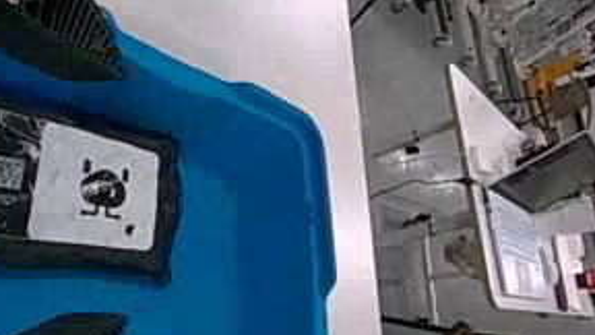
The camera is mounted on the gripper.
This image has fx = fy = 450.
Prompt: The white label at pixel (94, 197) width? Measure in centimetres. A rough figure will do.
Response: about 6 centimetres

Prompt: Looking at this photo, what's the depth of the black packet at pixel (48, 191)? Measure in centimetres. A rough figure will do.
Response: about 21 centimetres

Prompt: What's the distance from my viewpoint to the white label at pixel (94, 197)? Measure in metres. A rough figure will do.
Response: about 0.23 metres

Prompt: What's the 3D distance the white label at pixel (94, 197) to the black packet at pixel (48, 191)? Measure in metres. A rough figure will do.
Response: about 0.02 metres

